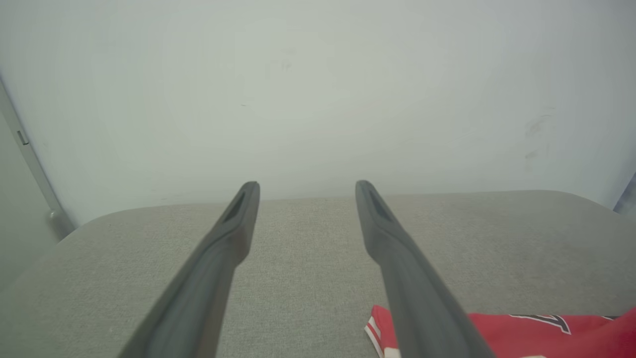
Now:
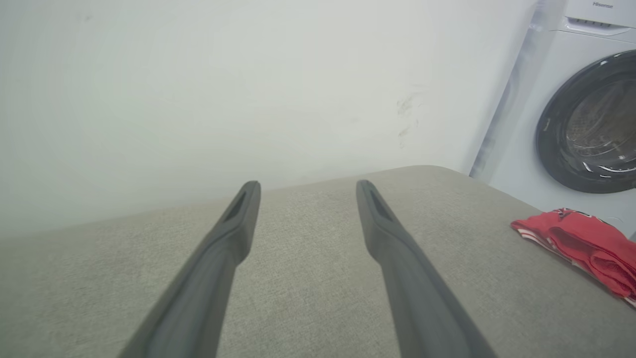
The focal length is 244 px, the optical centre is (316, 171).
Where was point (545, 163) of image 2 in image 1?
out of view
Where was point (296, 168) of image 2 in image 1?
[414, 180]
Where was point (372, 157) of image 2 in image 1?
[492, 178]
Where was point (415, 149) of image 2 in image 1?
[543, 173]
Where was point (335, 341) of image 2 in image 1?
[462, 300]
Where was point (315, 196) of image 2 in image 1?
[439, 205]
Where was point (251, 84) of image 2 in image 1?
[387, 110]
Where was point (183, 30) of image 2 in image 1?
[345, 72]
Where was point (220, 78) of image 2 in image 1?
[365, 106]
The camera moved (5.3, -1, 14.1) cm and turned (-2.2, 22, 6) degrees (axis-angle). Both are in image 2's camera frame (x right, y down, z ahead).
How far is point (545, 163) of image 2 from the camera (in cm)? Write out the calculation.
Match in image 1: out of view, so can't triangulate
Depth: about 82.8 cm
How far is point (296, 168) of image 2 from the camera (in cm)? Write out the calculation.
Match in image 1: (414, 180)
Lens distortion: small
With the camera's turn undone = (414, 180) rotated by (2.2, -22, -6) degrees = (316, 165)
Disparity in x = 316 - 296 = 20 px
Pixels from centre = 316 - 316 = 0 px
Depth = (focal length * move right - pixels from centre * move ahead) / disparity = (244 * 5.3 - 0 * 14.1) / 20 = (1293.2 - 0) / 20 = 1293.2 / 20 = 64.7 cm
